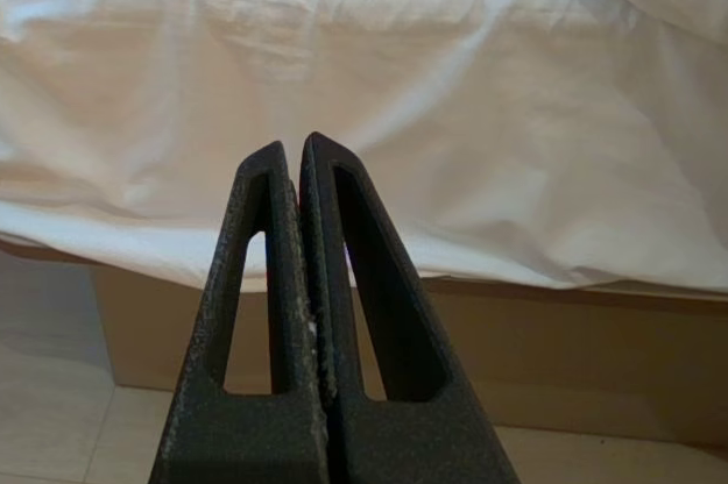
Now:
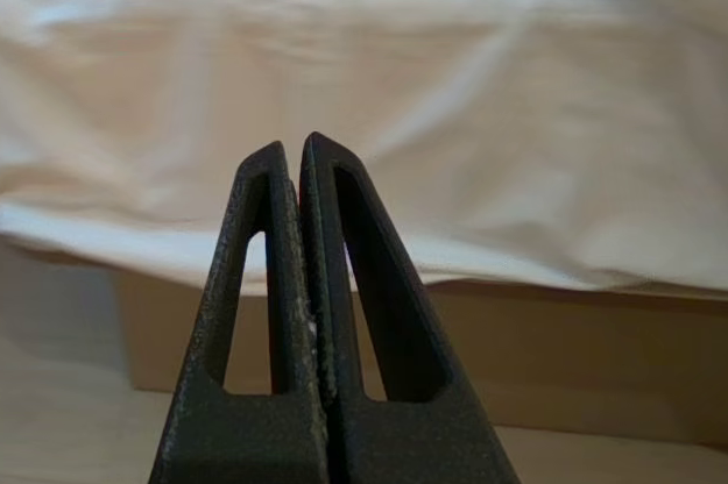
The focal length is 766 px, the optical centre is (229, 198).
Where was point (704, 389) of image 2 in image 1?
[683, 387]
